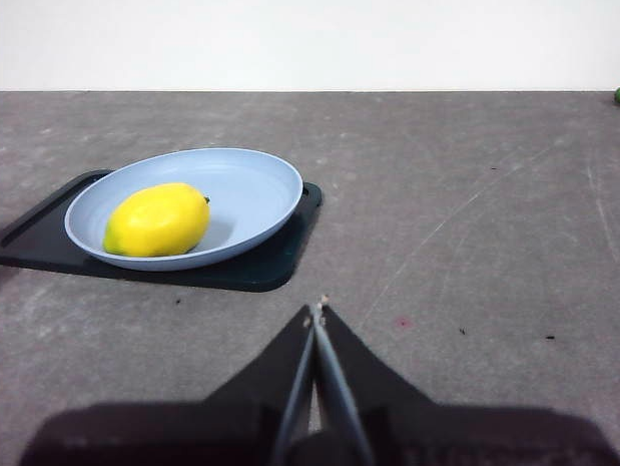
Q: Is the separation between the lemon at (158, 219) and the camera under 80 centimeters?
Options: No | Yes
A: Yes
Q: What's the distance to the plate at (253, 184) from the camera position?
Options: 70.5 centimeters | 44.2 centimeters | 27.8 centimeters
A: 44.2 centimeters
Q: Please compute the straight-line distance between the plate at (253, 184) and the lemon at (158, 219).
Options: 13.4 centimeters | 24.7 centimeters | 45.7 centimeters | 7.2 centimeters
A: 13.4 centimeters
Q: How far off is the spot at pixel (408, 226) from whoever took this picture?
Options: 20.3 centimeters | 39.6 centimeters
A: 39.6 centimeters
